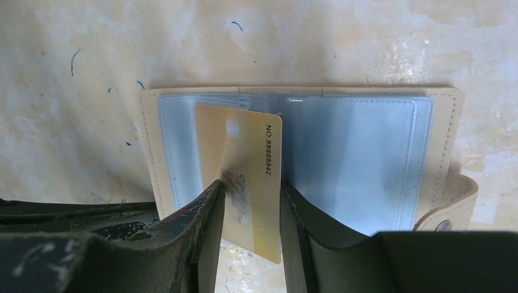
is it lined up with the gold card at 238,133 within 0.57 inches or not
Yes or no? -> No.
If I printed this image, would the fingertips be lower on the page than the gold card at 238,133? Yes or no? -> Yes.
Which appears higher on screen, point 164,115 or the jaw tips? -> Point 164,115.
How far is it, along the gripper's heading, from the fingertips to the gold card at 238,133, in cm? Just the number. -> 1.0
